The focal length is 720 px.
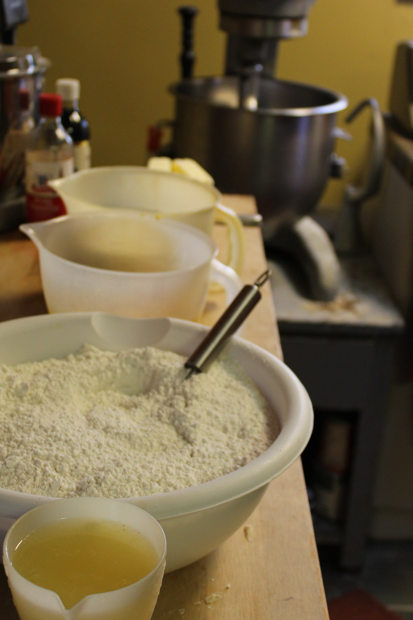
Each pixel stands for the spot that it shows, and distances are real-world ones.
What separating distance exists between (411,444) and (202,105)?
0.93 metres

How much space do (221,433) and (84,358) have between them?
0.50 ft

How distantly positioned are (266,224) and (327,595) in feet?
2.86

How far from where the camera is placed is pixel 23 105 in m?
1.13

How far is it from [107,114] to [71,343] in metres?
1.58

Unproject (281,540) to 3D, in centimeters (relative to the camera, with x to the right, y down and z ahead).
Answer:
(6, 18, 59)

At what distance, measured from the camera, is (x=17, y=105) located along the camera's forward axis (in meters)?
1.12

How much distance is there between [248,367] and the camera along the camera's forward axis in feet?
2.08

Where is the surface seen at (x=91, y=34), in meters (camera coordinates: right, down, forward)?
(-0.33, -0.78, 2.02)

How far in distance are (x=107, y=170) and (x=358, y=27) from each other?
133 cm

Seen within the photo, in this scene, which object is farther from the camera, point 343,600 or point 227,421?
point 343,600

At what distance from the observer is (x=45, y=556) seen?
38 centimetres

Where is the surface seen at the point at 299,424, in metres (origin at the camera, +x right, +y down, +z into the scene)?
(0.07, 0.08, 0.53)

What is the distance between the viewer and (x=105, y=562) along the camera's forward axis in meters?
0.38

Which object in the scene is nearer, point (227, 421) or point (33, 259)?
point (227, 421)

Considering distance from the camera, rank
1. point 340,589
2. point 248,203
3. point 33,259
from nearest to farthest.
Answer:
point 33,259
point 248,203
point 340,589

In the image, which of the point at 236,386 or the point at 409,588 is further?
the point at 409,588

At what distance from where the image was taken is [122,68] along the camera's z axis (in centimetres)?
207

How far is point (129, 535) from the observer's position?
391 mm

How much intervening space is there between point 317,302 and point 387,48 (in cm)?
90

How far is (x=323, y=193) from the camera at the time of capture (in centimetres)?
174

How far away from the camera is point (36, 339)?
657mm

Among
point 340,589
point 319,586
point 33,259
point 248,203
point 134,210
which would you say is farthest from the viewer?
point 340,589
